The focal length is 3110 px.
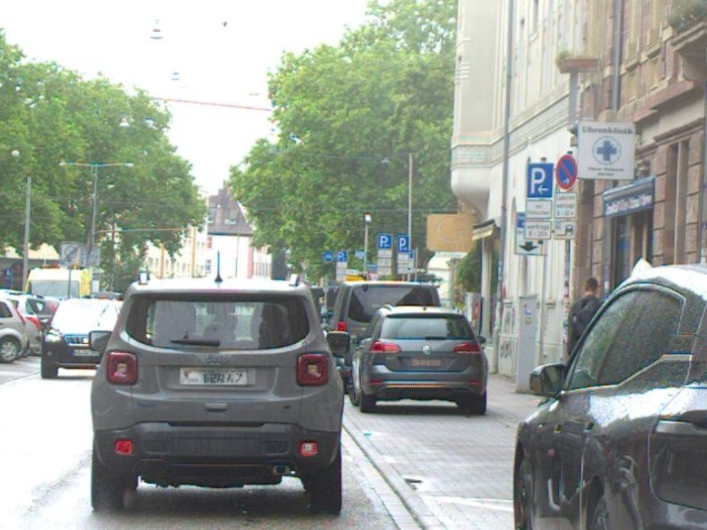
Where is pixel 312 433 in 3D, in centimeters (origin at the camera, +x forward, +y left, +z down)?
(2110, 28, 114)

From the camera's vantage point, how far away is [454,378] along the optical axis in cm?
4177

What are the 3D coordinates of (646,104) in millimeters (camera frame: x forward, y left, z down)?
(46197, -4327, -2349)

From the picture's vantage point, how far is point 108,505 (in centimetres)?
2225

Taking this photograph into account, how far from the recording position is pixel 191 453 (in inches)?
828

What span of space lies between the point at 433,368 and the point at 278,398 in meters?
20.7

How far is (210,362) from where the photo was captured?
69.4 ft

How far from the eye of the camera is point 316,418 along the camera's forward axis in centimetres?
2120

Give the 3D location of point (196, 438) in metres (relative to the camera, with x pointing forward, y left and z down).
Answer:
(21.12, 1.07, 1.17)

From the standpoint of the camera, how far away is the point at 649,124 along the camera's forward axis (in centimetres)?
4396

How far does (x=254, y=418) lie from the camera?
21.1 metres

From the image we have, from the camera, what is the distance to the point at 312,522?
816 inches

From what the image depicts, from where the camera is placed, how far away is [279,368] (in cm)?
2115
